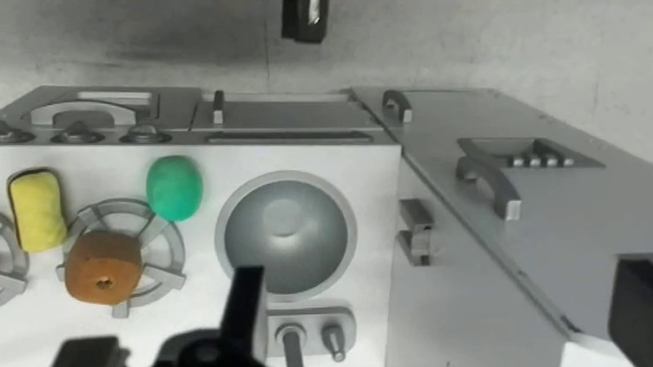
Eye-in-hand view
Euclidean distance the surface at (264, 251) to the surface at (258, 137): 13.0 cm
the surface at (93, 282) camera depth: 62.1 cm
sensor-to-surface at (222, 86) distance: 111.9 cm
